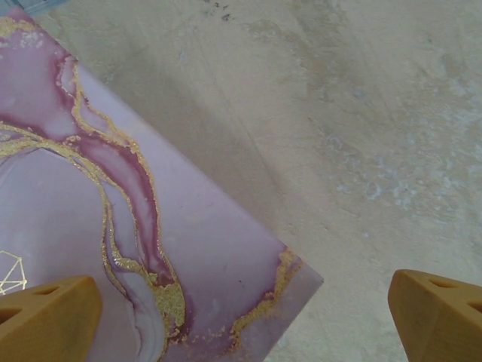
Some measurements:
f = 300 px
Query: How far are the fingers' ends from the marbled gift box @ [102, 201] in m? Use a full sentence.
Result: Right now, the marbled gift box is 0.06 meters from the gripper tips.
